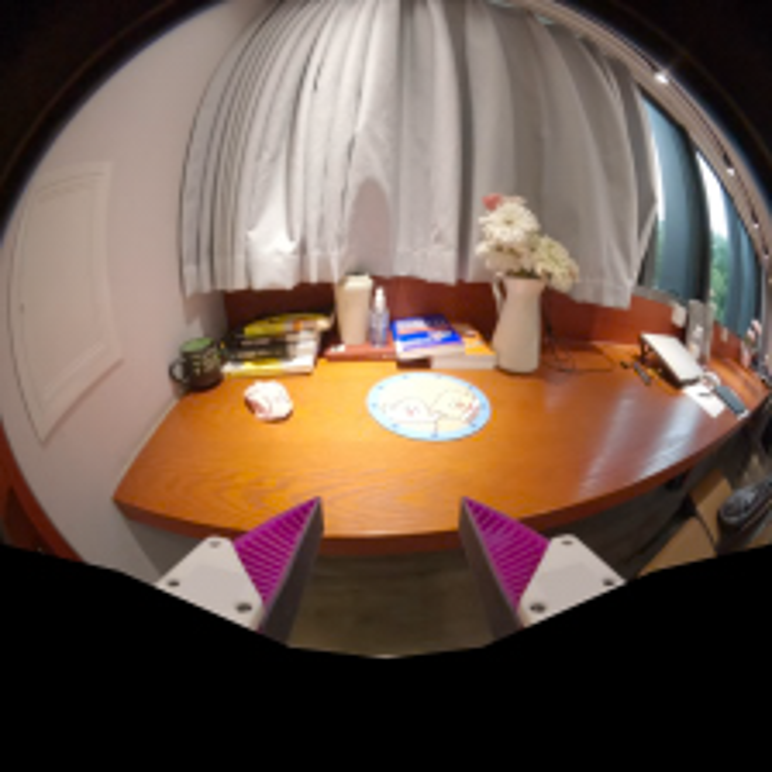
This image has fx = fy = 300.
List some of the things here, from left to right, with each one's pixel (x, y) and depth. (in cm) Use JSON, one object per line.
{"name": "dark green mug", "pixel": [198, 363], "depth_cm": 53.2}
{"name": "book", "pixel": [236, 339], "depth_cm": 64.4}
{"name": "crumpled white cloth", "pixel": [270, 401], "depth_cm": 48.6}
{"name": "book", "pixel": [280, 322], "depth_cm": 66.3}
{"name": "book", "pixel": [301, 363], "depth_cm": 62.4}
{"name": "book", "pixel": [339, 349], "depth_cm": 68.8}
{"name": "clear plastic bottle", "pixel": [380, 315], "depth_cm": 66.0}
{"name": "book", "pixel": [415, 336], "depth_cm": 69.1}
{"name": "round blue placemat", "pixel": [425, 404], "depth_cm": 53.3}
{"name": "book", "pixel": [477, 353], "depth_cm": 64.7}
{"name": "white pitcher vase", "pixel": [518, 329], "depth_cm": 61.3}

